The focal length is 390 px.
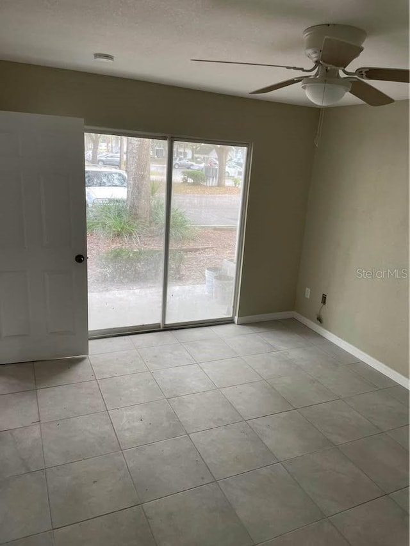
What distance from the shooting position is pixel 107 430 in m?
2.56

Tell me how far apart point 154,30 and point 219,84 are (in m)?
1.31

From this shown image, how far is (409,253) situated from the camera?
3264 mm

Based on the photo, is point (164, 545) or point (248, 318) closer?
point (164, 545)

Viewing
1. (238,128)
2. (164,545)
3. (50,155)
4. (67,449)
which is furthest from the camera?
(238,128)

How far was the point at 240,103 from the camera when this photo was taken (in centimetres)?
378

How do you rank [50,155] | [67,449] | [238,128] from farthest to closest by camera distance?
[238,128], [50,155], [67,449]

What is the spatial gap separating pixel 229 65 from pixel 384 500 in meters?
2.81

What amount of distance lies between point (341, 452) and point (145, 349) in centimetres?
190

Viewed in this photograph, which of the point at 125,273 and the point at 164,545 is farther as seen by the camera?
the point at 125,273

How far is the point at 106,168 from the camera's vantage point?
3490 millimetres

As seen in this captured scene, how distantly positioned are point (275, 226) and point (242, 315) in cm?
107

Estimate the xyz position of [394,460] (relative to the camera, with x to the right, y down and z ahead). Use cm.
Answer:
(120, 119, 247)

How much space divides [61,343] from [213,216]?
1.91 m

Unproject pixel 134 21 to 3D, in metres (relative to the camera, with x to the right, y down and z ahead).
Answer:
(-0.35, -1.25, 1.94)

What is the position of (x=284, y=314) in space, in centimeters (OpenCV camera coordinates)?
(96, 50, 468)

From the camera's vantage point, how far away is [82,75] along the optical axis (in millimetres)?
3154

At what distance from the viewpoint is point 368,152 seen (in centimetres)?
360

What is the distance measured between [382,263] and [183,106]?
2297 mm

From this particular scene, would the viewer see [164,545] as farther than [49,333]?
No

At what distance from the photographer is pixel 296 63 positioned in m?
2.47

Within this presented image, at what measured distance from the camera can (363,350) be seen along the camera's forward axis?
3771mm

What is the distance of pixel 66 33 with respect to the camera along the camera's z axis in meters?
2.18
